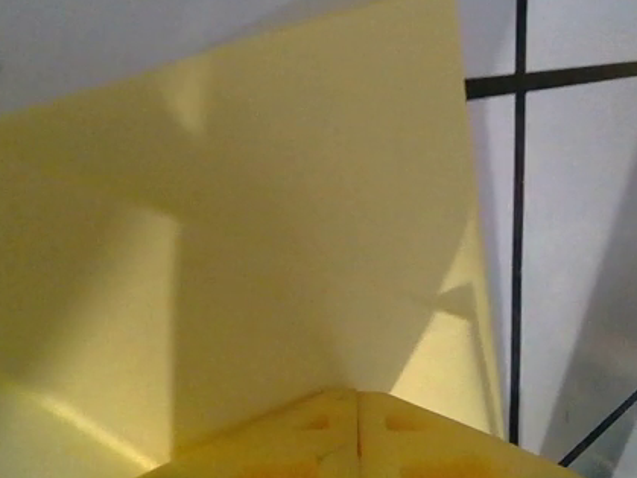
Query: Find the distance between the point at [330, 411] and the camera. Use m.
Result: 0.084 m
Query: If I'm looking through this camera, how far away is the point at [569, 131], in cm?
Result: 13.1 cm
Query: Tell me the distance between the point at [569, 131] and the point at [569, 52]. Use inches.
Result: 0.7 in
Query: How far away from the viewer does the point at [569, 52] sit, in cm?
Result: 12.5 cm
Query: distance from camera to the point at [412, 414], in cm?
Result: 8.3 cm
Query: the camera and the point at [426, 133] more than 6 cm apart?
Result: Yes
